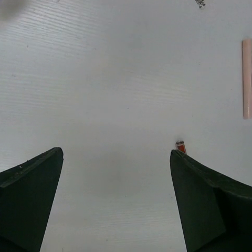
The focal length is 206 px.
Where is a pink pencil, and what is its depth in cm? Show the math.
Pixel: (246, 78)
Opposite edges: (246, 38), (248, 118)
Span in pixels = √((248 - 246)² + (118 - 38)²) = 80 px
Physical span ≈ 12.9 cm
Distance from the camera = focal length · physical span / span in pixels = 206 · 12.9 / 80 = 33.2 cm
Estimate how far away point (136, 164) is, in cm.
32.6
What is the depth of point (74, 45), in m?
0.268
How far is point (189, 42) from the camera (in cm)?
30.4
